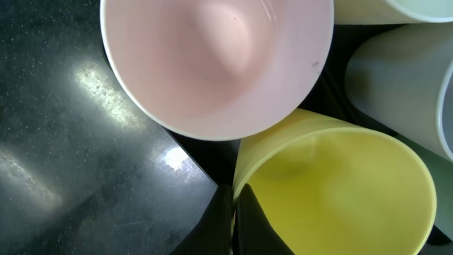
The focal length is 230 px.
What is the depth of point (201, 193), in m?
0.192
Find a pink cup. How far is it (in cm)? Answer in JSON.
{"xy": [217, 60], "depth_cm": 14.4}
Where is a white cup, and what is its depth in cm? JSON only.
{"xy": [400, 66], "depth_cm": 11.3}
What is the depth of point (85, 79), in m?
0.158
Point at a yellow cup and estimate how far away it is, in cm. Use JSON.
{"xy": [338, 180], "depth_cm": 13.9}
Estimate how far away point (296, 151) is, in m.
0.162
